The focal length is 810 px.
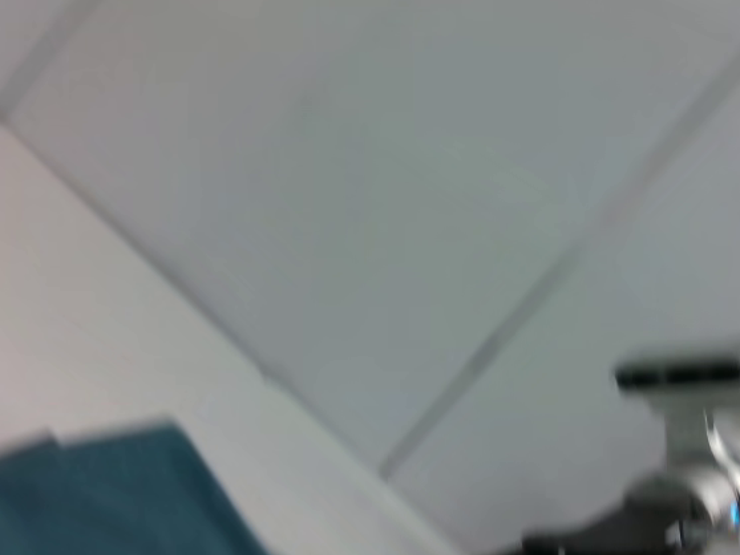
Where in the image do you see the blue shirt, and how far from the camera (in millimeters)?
[91,518], 425 millimeters

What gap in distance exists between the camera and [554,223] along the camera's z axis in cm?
84.9

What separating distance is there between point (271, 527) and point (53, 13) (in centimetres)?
83.5

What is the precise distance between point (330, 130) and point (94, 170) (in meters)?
0.330

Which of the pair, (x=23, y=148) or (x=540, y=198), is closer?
(x=540, y=198)

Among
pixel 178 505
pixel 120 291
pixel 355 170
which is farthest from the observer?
pixel 355 170

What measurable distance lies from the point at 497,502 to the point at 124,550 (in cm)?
50.5

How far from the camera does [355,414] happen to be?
2.969 feet

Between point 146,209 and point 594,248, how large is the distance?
0.553 meters

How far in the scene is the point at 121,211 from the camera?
1.043 m

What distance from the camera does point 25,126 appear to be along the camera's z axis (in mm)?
1098

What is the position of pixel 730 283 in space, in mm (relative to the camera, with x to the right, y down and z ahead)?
(346, 6, 782)

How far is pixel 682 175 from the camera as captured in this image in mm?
804

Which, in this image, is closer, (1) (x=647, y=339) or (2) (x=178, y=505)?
(2) (x=178, y=505)

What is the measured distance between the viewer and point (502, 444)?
848mm

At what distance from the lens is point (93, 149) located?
1.067m

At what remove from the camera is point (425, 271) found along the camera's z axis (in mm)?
896

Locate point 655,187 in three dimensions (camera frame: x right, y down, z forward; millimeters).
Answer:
(285, -90, 812)
